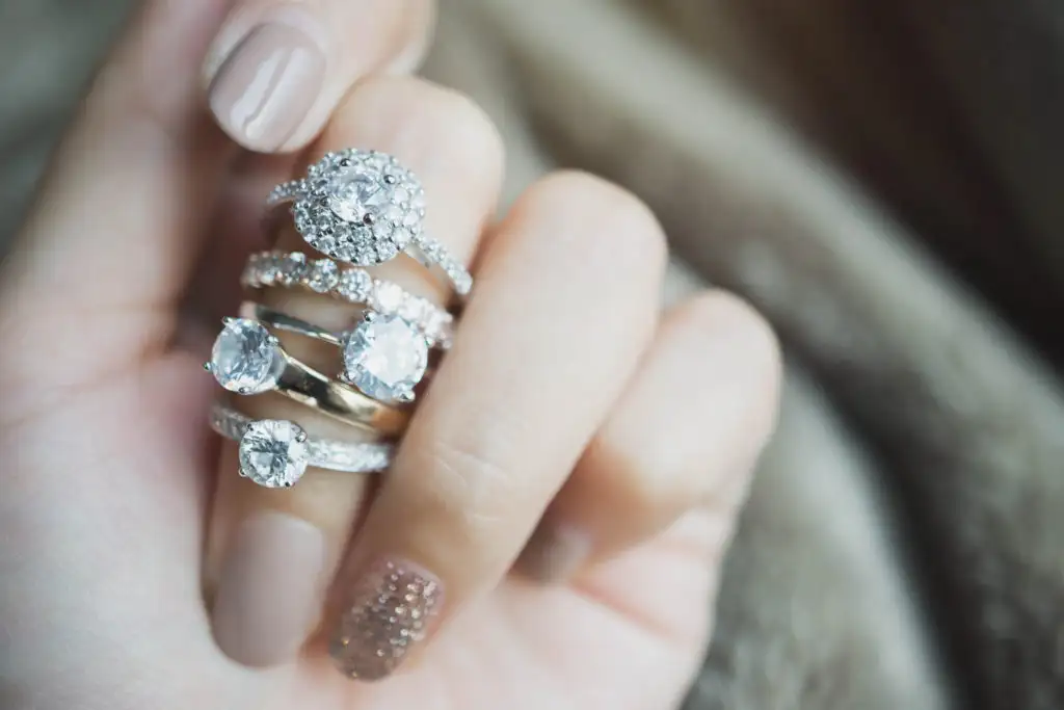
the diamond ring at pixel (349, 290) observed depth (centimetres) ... 10.8
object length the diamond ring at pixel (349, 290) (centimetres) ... 1.9
